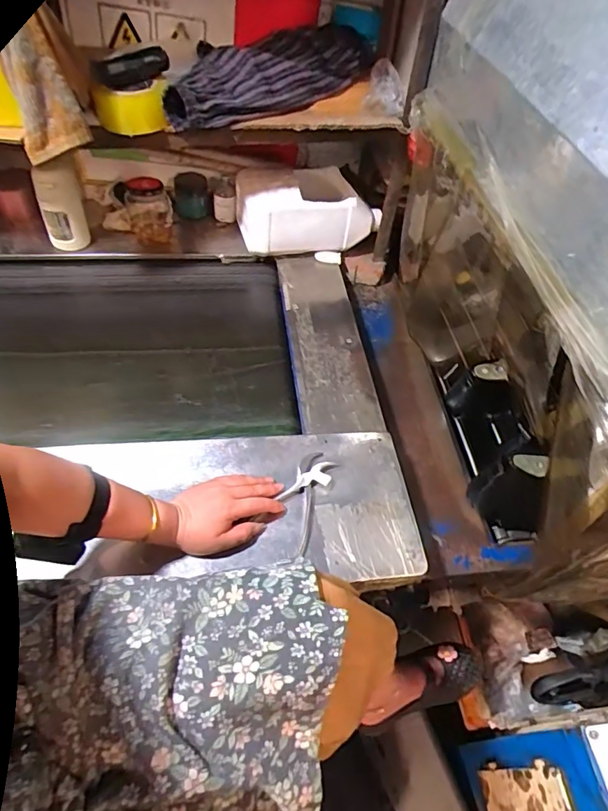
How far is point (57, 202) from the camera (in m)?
0.905
